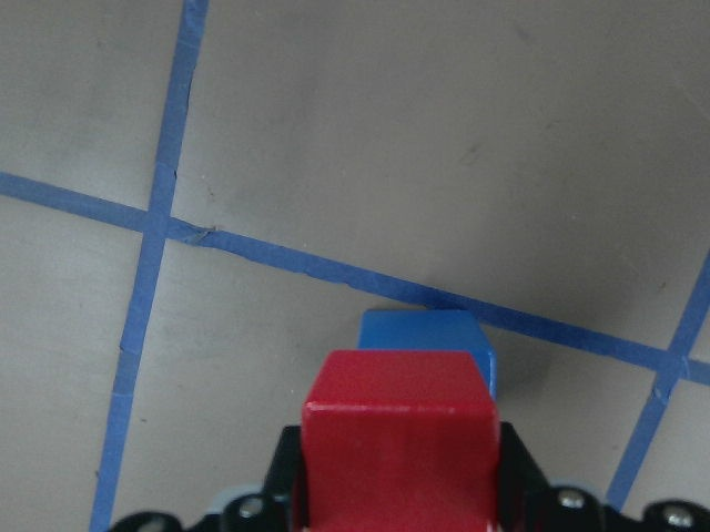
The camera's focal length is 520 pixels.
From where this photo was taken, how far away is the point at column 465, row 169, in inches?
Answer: 9 inches.
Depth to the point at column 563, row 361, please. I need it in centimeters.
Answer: 23 centimeters.
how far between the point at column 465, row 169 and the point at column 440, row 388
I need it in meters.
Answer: 0.11 meters.
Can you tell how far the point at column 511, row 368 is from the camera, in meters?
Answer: 0.23 meters.
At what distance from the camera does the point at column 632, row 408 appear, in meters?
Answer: 0.23 meters.
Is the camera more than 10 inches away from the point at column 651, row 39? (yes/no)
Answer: No.
